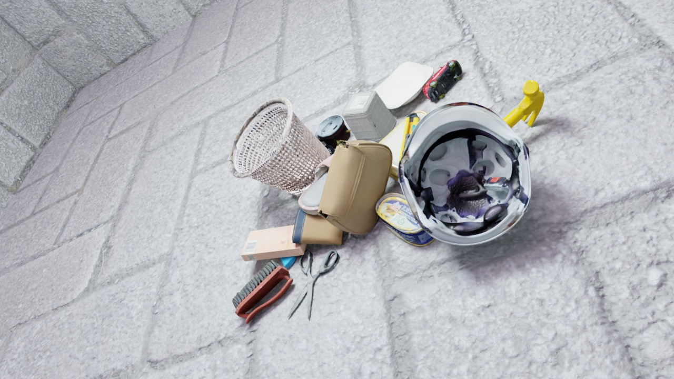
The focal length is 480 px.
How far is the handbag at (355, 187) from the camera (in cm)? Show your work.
Edge pixels: (369, 141), (343, 231)
Actual size across the view ~ 20.4 cm
Apparent size = sqrt((369 - 343)**2 + (231 - 141)**2) = 94 px
Distance = focal length * actual size / apparent size = 480 * 20.4 / 94 = 104.2 cm
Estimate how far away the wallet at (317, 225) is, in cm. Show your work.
Edge pixels: (292, 233), (343, 233)
Actual size across the view ~ 11.5 cm
Apparent size = 343 - 292 = 51 px
Distance = focal length * actual size / apparent size = 480 * 11.5 / 51 = 108.2 cm
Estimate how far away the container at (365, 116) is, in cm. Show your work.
Edge pixels: (351, 95), (382, 138)
Actual size across the view ~ 13.8 cm
Apparent size = sqrt((382 - 351)**2 + (138 - 95)**2) = 53 px
Distance = focal length * actual size / apparent size = 480 * 13.8 / 53 = 125.0 cm
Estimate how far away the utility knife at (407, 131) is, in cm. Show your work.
Edge pixels: (419, 117), (400, 158)
Actual size across the view ~ 10.2 cm
Apparent size = sqrt((419 - 400)**2 + (158 - 117)**2) = 45 px
Distance = focal length * actual size / apparent size = 480 * 10.2 / 45 = 108.8 cm
